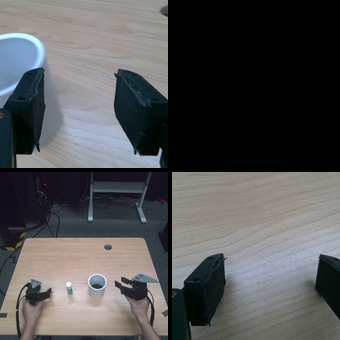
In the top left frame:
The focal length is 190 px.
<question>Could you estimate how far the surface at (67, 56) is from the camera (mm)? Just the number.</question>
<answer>304</answer>
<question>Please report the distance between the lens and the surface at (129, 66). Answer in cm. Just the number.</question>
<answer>27.6</answer>
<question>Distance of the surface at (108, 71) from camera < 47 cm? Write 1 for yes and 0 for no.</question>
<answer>1</answer>
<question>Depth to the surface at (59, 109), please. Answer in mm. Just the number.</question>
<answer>215</answer>
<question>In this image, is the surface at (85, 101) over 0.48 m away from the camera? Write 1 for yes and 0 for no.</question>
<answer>0</answer>
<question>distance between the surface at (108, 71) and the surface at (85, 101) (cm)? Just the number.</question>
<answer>6.0</answer>
